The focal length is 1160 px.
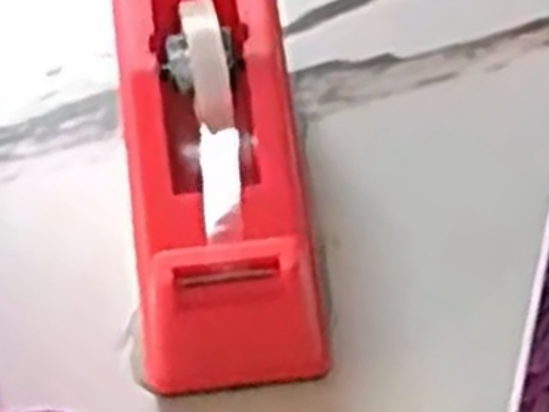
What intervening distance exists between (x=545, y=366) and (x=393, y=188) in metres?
0.34

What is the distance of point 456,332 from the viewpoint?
411mm

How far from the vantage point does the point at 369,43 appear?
0.48 m

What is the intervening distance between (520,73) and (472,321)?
116 millimetres

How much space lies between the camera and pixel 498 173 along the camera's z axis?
0.45 m

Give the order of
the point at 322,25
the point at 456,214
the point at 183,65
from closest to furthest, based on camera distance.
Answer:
the point at 183,65 < the point at 456,214 < the point at 322,25

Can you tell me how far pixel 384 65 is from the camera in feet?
1.56

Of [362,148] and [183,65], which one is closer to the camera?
[183,65]

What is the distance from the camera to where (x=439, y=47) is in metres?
0.48

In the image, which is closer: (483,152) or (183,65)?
(183,65)

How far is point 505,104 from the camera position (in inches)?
18.33

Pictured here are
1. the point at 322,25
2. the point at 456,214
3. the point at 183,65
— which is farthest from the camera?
the point at 322,25

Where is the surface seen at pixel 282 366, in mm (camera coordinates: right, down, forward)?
(2, 51, 373)

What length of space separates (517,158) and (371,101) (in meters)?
0.06

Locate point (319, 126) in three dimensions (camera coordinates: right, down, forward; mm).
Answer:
(17, -31, 459)

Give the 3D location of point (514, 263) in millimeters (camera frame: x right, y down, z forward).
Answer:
(85, 20, 424)

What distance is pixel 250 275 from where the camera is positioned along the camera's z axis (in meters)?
0.34

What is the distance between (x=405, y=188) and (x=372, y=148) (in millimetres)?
21

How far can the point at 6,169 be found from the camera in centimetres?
45.3

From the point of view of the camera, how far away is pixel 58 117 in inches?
18.33

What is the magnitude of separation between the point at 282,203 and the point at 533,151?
0.12 meters

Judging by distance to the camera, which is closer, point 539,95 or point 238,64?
point 238,64

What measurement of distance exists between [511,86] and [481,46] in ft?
0.08
